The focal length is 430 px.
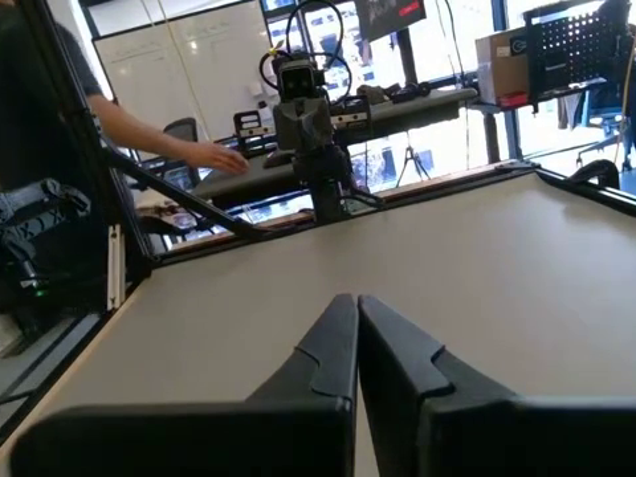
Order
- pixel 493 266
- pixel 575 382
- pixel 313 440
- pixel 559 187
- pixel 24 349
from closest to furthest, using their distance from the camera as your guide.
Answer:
pixel 313 440 → pixel 575 382 → pixel 493 266 → pixel 559 187 → pixel 24 349

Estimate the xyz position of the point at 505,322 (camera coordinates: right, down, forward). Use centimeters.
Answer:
(17.4, 7.8, 39.6)

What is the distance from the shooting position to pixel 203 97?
10.861 feet

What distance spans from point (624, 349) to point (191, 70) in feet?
11.308

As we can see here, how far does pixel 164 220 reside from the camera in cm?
256.9

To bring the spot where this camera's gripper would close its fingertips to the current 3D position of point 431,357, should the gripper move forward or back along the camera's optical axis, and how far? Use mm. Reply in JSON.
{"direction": "back", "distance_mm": 38}

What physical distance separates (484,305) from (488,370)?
99 millimetres

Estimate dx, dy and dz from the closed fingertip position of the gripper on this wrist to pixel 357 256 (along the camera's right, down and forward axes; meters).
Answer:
(0.045, 0.007, 0.519)

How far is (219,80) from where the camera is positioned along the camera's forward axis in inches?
129.58

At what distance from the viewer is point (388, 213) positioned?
2.536 feet

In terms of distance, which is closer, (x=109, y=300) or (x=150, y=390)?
(x=150, y=390)

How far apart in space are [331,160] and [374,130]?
1.395ft

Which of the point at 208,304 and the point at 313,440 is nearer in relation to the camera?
the point at 313,440

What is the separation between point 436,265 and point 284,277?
8.47 inches

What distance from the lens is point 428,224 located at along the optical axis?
2.219ft

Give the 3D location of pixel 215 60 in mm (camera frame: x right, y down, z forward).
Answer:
(-776, -1348, 3257)

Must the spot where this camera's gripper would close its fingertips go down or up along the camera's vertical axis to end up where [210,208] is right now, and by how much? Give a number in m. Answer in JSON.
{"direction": "up", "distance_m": 0.072}

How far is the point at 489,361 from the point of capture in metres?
0.354

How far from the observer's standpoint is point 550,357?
33.9cm

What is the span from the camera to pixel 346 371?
0.066 m

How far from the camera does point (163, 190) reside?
0.756 m

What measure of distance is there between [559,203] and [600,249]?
6.66 inches

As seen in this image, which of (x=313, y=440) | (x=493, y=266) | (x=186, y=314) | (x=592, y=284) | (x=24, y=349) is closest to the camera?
(x=313, y=440)

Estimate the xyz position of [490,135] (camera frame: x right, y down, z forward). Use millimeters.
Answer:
(1063, -631, 2629)

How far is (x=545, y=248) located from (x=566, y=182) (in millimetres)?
220

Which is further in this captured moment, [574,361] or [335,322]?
[574,361]

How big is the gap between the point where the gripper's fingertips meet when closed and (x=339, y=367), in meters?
0.042
